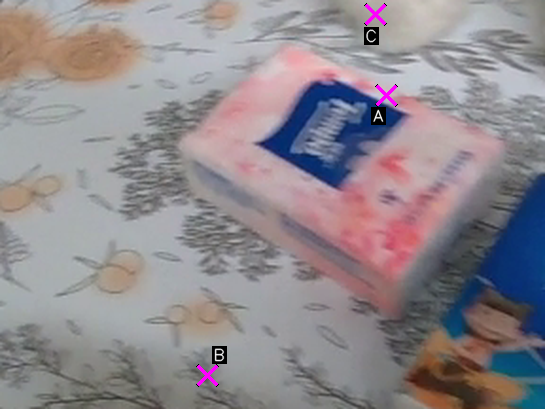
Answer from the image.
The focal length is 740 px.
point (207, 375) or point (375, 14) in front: point (207, 375)
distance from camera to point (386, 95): 21 centimeters
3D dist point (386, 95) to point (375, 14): 6 centimeters
